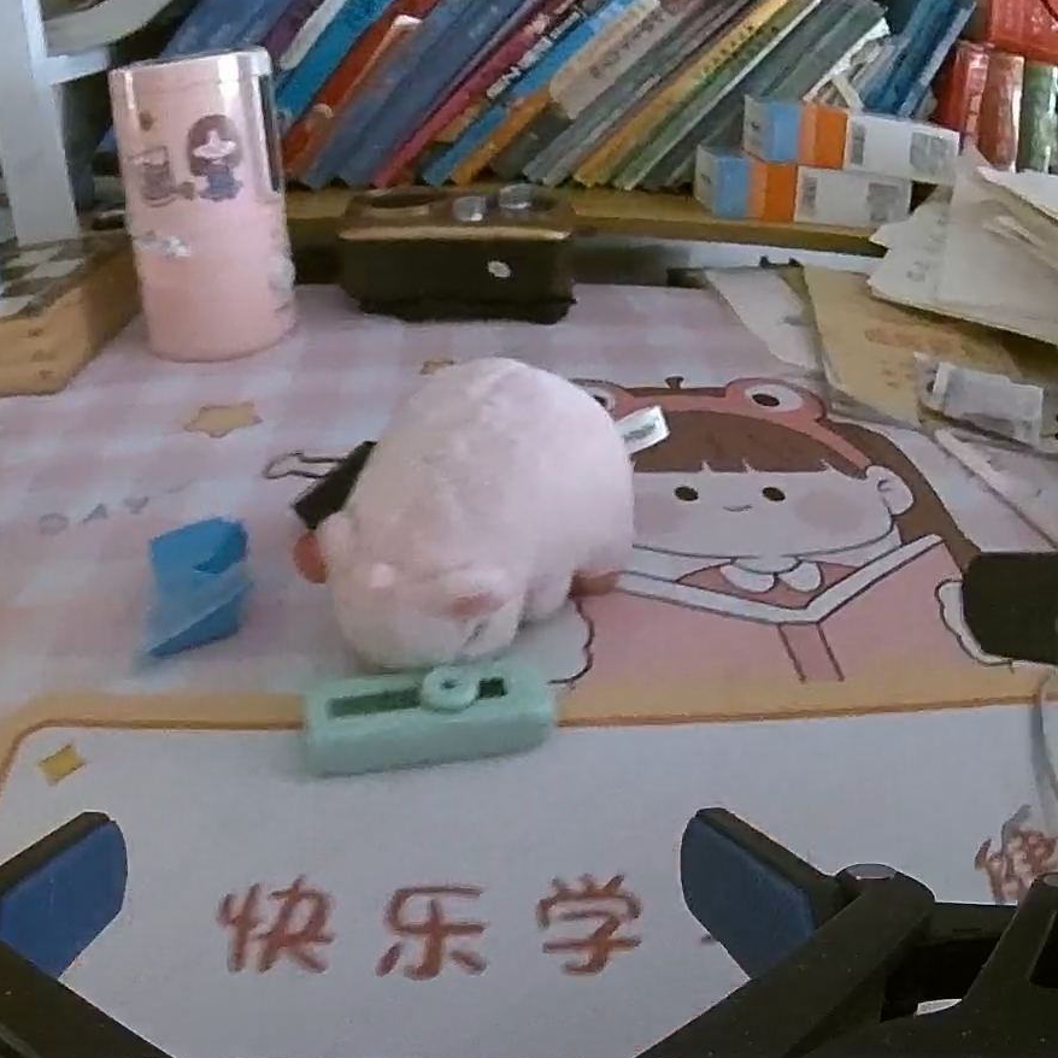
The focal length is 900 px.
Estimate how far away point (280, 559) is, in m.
0.32
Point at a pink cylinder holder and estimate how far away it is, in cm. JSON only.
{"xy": [205, 201], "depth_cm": 41.0}
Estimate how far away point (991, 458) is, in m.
0.36
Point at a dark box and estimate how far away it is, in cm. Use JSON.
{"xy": [459, 254], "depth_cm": 46.4}
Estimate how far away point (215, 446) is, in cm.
39.2
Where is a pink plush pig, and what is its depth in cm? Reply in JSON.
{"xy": [481, 507], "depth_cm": 23.6}
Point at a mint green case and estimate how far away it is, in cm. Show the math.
Location: (424, 718)
Opposite edges: (302, 733), (556, 700)
Span in pixels = √((556 − 302)² + (733 − 700)²) = 256 px
True span ≈ 6.9 cm
Distance from the camera = focal length × true span ÷ span in pixels = 900 × 6.9 ÷ 256 = 24.3 cm
